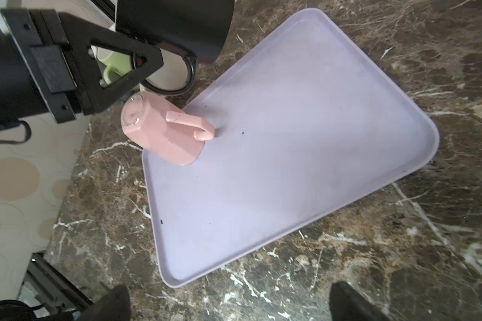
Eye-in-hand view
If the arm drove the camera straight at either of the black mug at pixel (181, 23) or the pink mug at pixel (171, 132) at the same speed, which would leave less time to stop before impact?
the black mug
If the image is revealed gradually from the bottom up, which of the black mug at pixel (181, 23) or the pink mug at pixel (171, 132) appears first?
the pink mug
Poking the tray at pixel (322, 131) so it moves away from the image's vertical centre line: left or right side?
left
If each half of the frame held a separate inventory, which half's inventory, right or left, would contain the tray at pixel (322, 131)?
right
